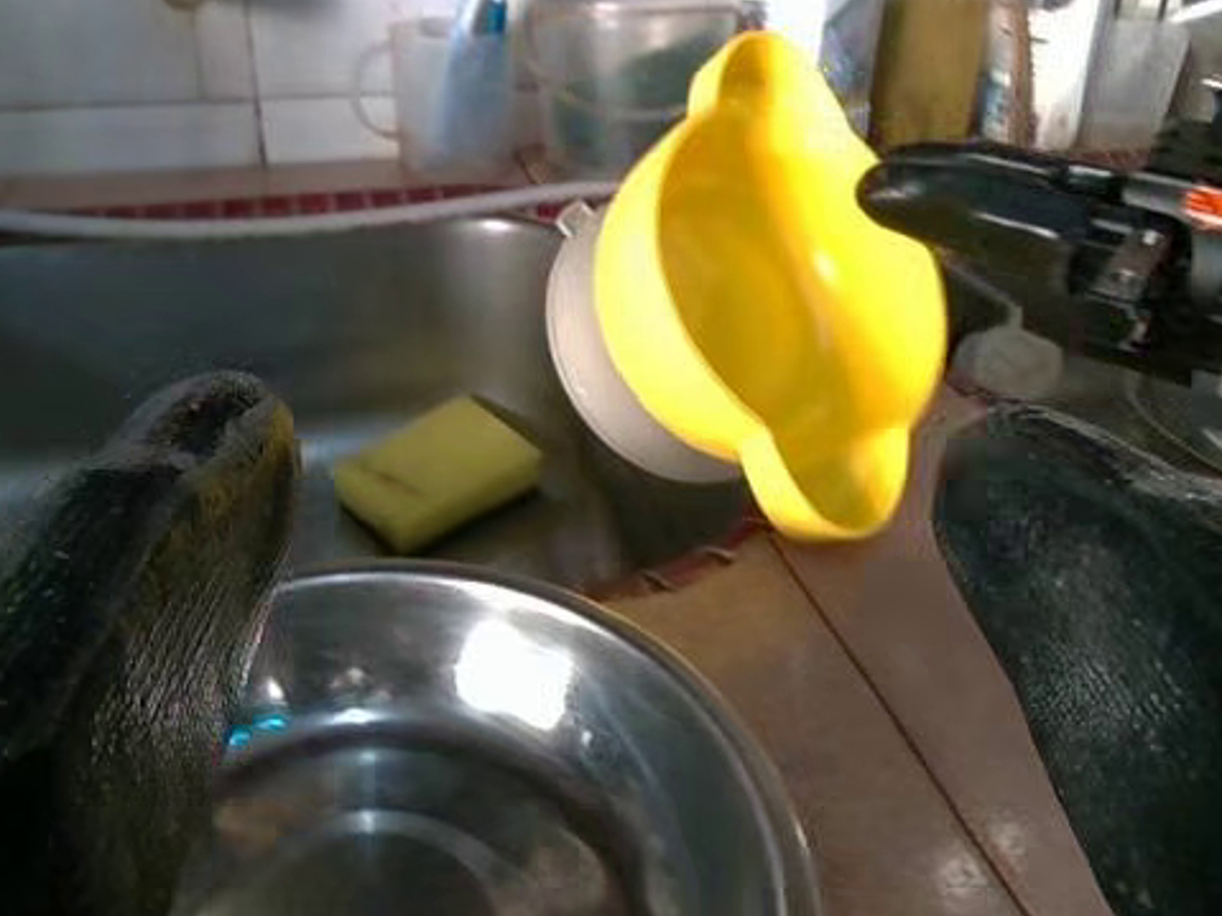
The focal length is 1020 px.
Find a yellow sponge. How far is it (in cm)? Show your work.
Pixel: (450, 465)
Edge pixels: (359, 518), (513, 431)
Size in the image = sqrt((513 - 359)^2 + (518 - 431)^2) = 177 px
Physical size: about 9.5 cm
Distance from the camera = focal length * physical size / size in the image = 1020 * 9.5 / 177 = 54.7 cm
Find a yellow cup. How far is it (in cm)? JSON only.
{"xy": [774, 325], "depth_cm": 32.6}
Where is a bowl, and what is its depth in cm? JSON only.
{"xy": [478, 776], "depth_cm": 21.0}
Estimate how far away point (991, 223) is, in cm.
27.4
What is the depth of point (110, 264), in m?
0.51
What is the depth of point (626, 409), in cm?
29.2
